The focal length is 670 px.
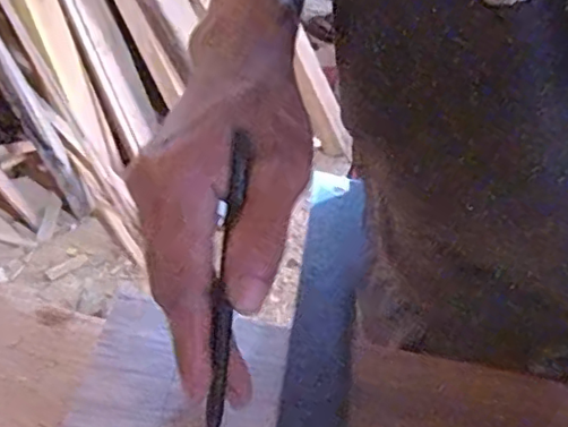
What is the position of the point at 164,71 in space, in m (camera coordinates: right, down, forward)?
(-0.325, -0.374, 1.820)

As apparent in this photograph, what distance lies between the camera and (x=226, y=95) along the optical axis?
0.982 ft

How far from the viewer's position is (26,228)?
169.1 centimetres

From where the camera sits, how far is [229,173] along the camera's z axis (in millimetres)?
289

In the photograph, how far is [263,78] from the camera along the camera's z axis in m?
0.31

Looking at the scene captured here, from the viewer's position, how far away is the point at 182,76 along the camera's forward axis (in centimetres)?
185.4

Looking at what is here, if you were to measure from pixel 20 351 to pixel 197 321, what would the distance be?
23.6cm

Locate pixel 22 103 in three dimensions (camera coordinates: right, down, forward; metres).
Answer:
(-0.632, -0.261, 1.593)

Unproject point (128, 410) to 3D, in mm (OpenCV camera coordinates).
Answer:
(-80, 101, 329)

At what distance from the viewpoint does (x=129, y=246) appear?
5.586 ft

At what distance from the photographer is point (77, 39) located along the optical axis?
177.5 centimetres

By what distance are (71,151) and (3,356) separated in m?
1.33

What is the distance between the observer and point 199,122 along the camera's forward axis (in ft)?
0.96

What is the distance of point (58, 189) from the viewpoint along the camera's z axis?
5.829 feet
